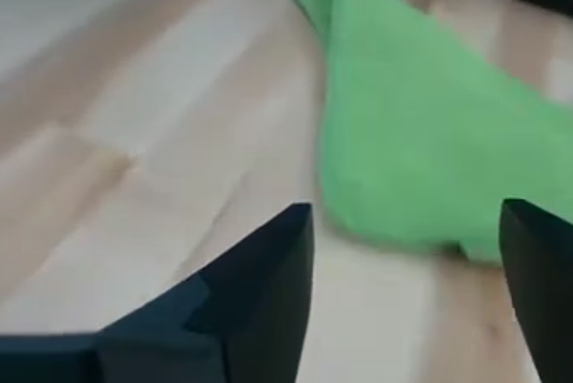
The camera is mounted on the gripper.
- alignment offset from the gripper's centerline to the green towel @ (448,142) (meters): 0.038 to the right, 0.048 down
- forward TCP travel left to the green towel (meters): 0.171
